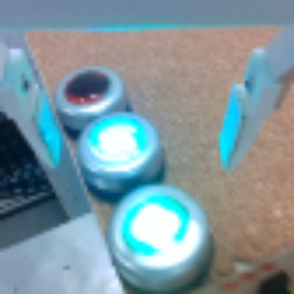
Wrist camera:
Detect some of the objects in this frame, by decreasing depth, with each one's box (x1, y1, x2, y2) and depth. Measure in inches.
- black laptop keyboard: [0, 116, 56, 217], 80.3 in
- round silver button light: [56, 66, 130, 133], 13.0 in
- round silver button light: [77, 112, 164, 192], 11.0 in
- round silver button light: [108, 186, 214, 294], 9.1 in

